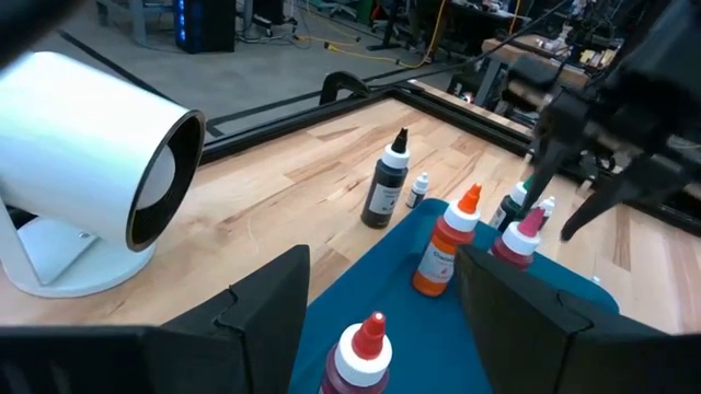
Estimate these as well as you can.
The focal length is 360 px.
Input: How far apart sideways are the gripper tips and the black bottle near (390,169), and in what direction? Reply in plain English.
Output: About 2.8 cm to the right.
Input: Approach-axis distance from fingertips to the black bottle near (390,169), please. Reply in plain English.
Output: 25.8 cm from the fingertips.
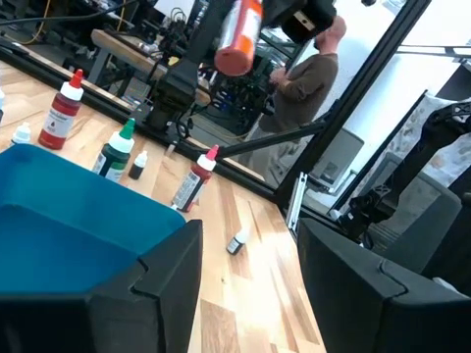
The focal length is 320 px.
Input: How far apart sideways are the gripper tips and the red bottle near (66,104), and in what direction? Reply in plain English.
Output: About 23.1 cm to the left.
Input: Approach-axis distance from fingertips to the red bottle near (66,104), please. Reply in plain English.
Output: 35.3 cm from the fingertips.
